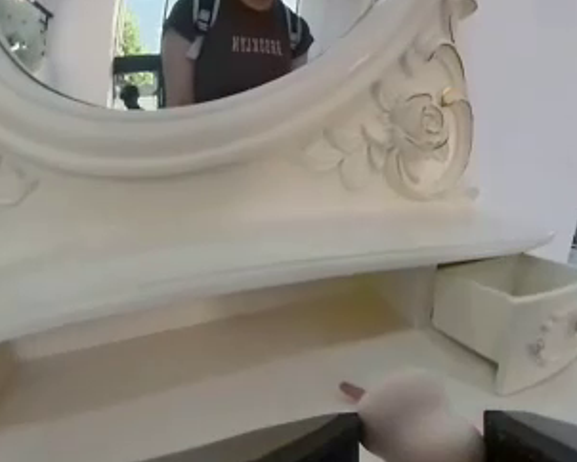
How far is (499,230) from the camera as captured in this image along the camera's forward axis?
235 millimetres

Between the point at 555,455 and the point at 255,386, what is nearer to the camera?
the point at 555,455

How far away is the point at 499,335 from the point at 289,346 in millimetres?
173

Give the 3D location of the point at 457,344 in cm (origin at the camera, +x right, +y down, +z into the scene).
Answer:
(13.9, 9.9, 20.4)

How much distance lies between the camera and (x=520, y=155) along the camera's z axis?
384 mm

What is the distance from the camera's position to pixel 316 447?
0.065 metres

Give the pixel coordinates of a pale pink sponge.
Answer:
(425, 438)

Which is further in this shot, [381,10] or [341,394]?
[381,10]

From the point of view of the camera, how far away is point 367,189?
0.301m

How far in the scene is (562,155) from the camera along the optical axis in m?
0.425

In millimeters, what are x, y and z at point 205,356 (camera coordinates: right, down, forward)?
(-75, 101, 243)

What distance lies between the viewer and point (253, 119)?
0.816ft

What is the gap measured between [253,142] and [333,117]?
0.076m

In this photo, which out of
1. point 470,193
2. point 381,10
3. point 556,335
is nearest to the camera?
point 556,335

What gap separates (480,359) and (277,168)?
24.5 centimetres

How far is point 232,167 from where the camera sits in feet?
0.863

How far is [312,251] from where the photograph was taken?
0.635ft

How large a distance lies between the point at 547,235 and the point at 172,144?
36.6 centimetres
